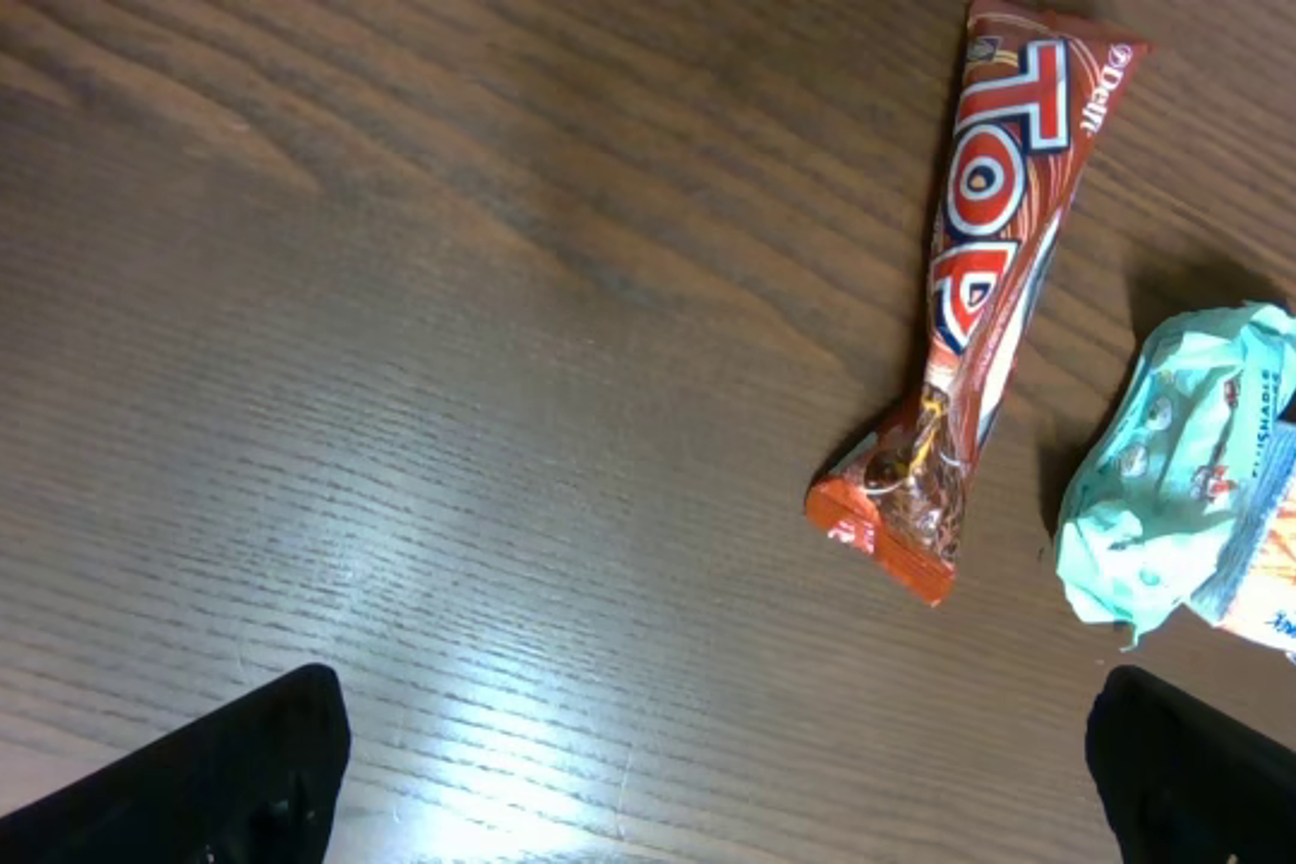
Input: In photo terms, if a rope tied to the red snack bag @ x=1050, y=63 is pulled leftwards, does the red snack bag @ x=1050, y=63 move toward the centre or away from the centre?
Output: toward the centre
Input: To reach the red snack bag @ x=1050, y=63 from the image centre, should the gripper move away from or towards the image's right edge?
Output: towards
